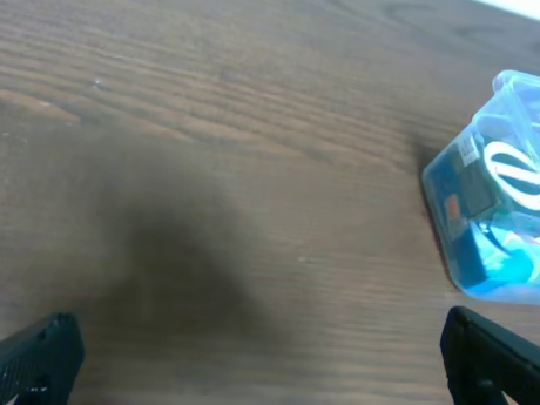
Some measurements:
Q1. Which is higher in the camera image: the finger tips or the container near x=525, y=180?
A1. The container near x=525, y=180

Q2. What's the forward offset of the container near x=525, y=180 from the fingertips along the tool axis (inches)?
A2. Approximately 6.6 in

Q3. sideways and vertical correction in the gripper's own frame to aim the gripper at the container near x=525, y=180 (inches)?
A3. 7.4 in right, then 1.3 in down

